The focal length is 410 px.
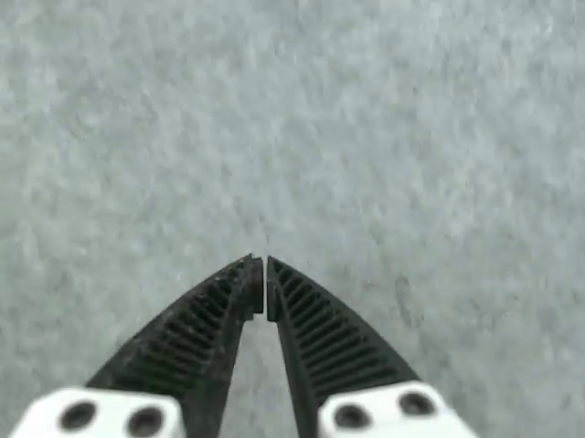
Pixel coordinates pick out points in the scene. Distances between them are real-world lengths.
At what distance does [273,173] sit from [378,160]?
4.6 cm

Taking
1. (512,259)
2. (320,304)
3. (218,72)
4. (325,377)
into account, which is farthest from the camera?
(512,259)

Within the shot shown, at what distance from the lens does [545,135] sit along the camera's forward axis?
0.597 ft

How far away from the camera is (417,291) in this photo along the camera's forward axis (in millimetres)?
188

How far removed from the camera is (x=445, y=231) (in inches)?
7.28

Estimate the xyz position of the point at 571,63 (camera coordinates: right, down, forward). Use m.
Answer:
(0.122, -0.065, 0.178)

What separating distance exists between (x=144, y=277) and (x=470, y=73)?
0.163 metres

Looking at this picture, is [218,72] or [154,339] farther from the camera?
[218,72]

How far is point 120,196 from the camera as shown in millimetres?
173

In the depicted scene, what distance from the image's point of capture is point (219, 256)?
18.0cm

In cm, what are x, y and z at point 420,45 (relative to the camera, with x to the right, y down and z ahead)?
(5.5, -7.0, 17.2)

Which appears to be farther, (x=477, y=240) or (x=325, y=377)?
(x=477, y=240)

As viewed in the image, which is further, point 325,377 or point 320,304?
point 320,304

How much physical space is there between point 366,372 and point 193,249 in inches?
4.33

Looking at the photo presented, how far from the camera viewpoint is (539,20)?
0.572ft

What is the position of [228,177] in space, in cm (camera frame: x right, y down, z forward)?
(-2.5, -1.5, 17.5)

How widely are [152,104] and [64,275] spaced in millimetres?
81

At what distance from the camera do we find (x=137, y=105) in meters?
0.168

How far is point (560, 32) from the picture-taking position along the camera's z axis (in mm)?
176

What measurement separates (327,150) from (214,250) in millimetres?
65

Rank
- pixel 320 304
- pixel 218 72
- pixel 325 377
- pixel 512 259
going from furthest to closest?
pixel 512 259 → pixel 218 72 → pixel 320 304 → pixel 325 377

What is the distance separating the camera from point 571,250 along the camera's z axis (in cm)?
19.0

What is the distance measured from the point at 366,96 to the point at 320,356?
0.386 feet
